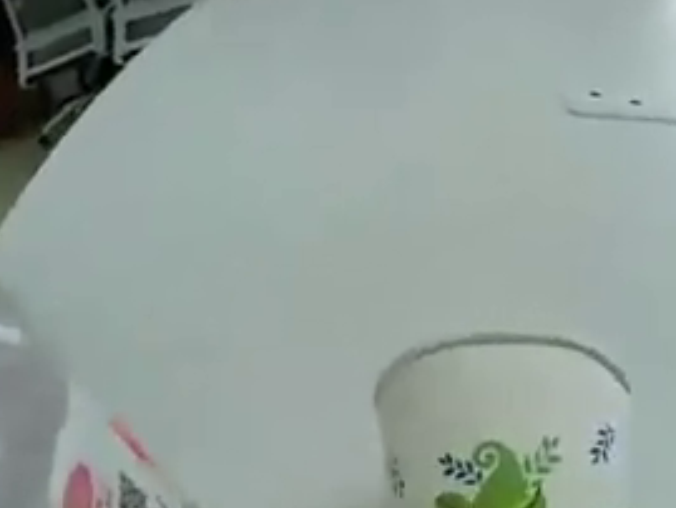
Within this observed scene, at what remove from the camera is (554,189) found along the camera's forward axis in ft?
0.937

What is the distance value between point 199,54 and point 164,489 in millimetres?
569

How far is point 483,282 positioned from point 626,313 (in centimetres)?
6.7

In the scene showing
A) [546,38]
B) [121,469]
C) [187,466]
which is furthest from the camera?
[546,38]

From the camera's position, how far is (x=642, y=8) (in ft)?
2.131

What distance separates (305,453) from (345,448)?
15 mm

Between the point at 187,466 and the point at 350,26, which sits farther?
the point at 350,26

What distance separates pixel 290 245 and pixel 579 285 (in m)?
0.145

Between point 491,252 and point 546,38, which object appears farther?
point 546,38

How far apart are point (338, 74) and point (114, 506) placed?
16.74 inches

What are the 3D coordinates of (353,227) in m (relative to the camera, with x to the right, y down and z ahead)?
(0.008, -0.014, 0.278)

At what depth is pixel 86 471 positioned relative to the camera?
0.075 m

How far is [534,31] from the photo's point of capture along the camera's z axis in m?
0.523

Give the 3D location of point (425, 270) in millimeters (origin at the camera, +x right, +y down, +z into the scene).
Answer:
(41, 8, 247)

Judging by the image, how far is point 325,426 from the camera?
0.627 feet

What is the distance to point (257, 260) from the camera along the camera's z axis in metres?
0.272

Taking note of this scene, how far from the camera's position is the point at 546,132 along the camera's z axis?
13.36 inches

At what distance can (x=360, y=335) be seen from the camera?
0.222m

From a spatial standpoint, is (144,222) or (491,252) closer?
(491,252)

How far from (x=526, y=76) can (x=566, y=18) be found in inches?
9.32

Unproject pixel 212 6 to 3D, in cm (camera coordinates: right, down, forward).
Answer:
(-23.7, -41.0, 80.4)

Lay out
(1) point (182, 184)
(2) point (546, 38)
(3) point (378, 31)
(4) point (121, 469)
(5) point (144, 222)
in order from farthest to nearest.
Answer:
(3) point (378, 31) → (2) point (546, 38) → (1) point (182, 184) → (5) point (144, 222) → (4) point (121, 469)

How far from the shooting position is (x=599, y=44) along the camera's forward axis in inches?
19.43
